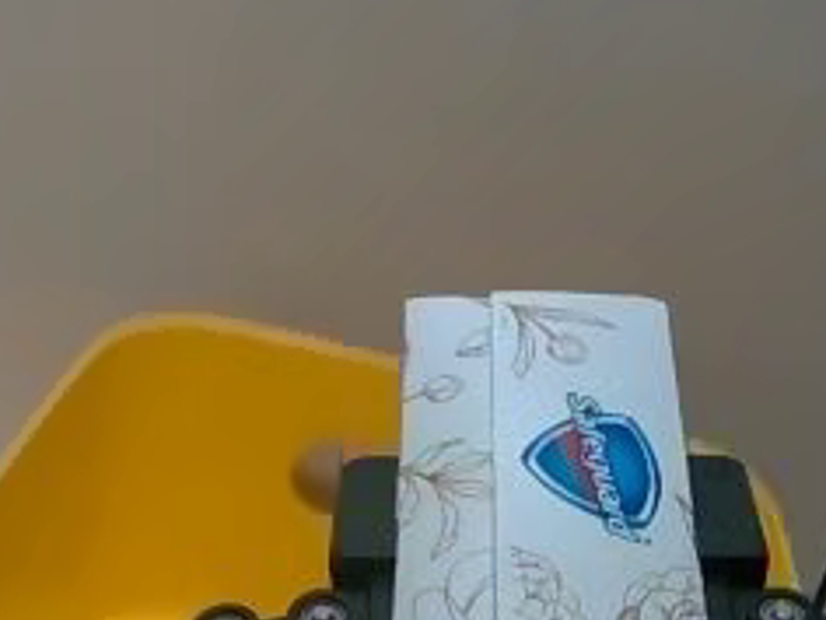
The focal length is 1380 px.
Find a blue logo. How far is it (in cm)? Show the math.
Location: (589, 460)
Endpoints: (549, 427), (656, 501)
Size in pixels = √((656 − 549)² + (501 − 427)²) = 130 px
Real size ≈ 1.5 cm
Depth = focal length × real size / size in pixels = 1380 × 1.5 / 130 = 15.9 cm
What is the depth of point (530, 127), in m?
0.39
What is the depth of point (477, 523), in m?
0.15
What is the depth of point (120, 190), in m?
0.41
